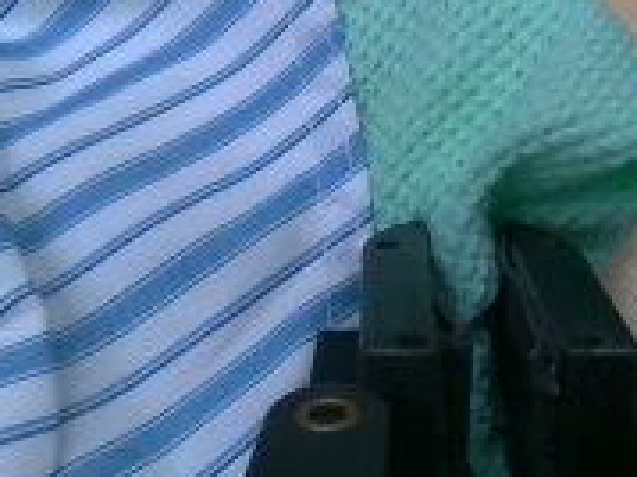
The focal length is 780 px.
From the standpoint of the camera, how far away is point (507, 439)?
83 mm

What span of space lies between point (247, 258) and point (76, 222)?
0.020 metres

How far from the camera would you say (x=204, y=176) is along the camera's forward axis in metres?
0.099

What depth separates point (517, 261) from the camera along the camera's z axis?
8.6cm

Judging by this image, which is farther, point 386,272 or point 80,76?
point 80,76

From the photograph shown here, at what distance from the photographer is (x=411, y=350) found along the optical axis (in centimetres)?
7.2

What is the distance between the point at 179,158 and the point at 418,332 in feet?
0.137

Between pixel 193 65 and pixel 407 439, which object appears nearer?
pixel 407 439

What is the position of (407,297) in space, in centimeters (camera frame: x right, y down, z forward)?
(0.9, 0.6, 8.0)

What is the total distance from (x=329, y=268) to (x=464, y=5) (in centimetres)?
3.7

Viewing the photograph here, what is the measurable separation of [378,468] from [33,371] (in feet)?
0.142

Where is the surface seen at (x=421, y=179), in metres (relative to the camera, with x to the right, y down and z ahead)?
(0.013, -0.007, 0.094)

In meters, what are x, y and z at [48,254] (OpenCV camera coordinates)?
(-0.031, 0.002, 0.092)

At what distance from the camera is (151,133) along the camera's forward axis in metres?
0.101

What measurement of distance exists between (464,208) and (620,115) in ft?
0.068

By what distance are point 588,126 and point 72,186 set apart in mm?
62

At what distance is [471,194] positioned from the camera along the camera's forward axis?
90mm

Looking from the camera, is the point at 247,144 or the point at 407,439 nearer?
the point at 407,439

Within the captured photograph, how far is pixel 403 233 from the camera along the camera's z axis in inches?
3.63

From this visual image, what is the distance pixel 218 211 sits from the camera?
97mm

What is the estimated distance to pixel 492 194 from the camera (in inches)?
3.56
